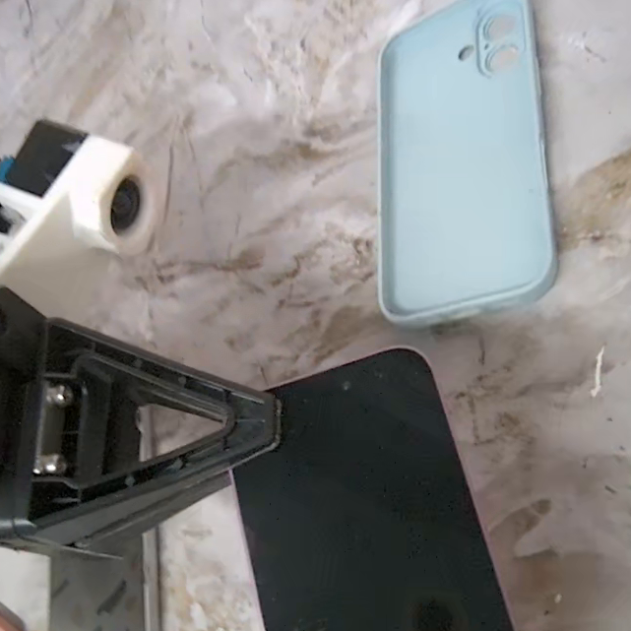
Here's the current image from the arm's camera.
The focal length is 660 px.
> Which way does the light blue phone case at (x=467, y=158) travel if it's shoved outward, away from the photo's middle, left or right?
Right.
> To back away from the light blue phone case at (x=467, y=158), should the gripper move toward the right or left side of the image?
Left.
